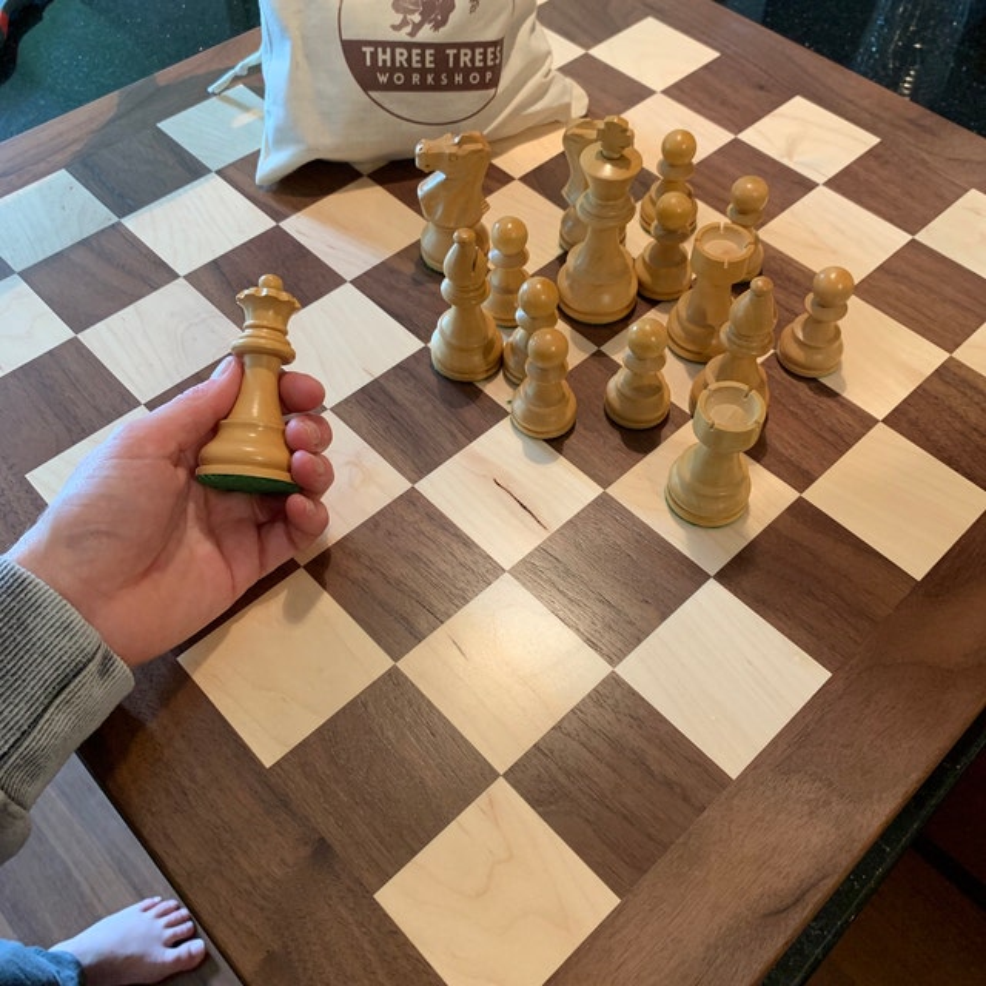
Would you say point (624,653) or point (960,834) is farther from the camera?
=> Point (960,834).
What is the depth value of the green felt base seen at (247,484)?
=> 49.6 centimeters.
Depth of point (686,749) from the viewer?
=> 47.0 centimeters.
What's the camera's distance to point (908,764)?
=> 46.5 centimeters.
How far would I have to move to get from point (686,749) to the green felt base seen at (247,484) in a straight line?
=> 17.5 centimeters.
